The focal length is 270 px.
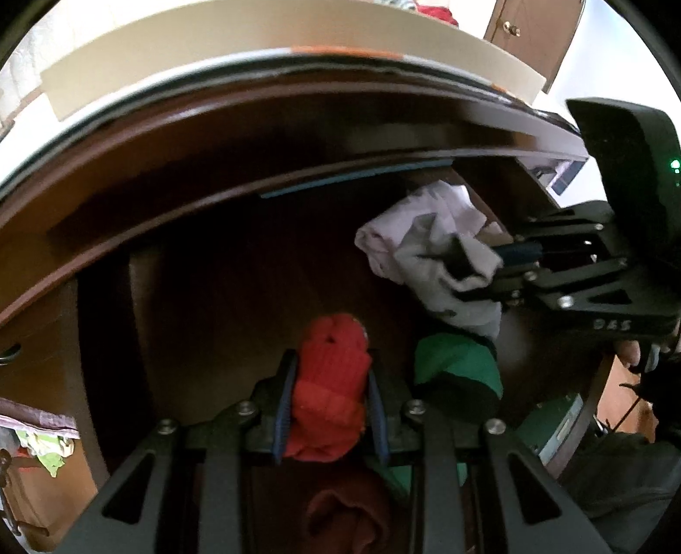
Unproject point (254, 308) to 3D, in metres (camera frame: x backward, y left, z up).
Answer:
(-0.180, 0.060, -0.022)

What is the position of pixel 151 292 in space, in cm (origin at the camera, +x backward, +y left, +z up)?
(-16.8, 14.6, -1.0)

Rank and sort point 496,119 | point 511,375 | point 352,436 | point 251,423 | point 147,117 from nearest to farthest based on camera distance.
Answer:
point 147,117 → point 251,423 → point 352,436 → point 496,119 → point 511,375

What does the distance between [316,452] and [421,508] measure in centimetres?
6.6

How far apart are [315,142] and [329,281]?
0.120m

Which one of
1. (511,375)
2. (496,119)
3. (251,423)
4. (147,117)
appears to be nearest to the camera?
(147,117)

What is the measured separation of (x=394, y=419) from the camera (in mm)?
72

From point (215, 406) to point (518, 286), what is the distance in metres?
0.188

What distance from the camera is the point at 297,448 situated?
91 mm

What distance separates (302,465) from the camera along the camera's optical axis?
0.134 meters

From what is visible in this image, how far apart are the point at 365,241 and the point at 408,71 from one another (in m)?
0.134

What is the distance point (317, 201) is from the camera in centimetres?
23.7

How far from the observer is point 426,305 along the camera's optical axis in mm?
160

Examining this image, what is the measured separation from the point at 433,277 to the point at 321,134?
0.099 meters

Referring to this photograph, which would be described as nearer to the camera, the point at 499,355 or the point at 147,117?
the point at 147,117

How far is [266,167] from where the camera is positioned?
9.7cm

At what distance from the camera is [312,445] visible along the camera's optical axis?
0.299ft

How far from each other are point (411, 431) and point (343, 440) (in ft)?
0.118

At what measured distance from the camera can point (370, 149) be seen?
11.7cm

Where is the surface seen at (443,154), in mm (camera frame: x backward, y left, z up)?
(-152, -68, 81)

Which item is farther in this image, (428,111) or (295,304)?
(295,304)

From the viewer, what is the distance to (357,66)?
0.078 metres

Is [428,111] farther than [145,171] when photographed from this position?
Yes
